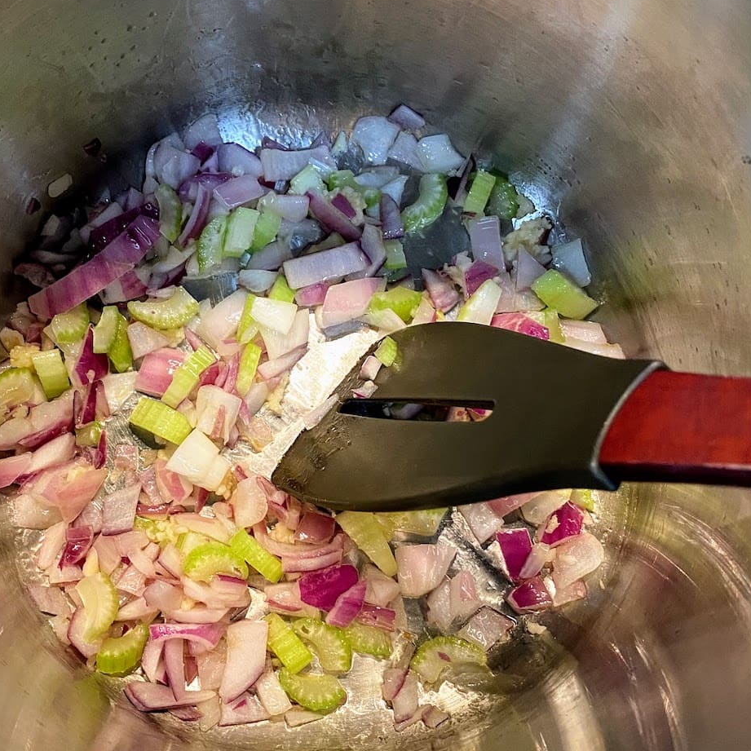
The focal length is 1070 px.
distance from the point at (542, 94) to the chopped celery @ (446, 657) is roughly 8.0 inches
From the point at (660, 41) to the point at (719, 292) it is 3.3 inches.
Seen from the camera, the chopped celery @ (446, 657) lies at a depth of 13.8 inches.
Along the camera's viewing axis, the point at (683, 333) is 14.4 inches out.
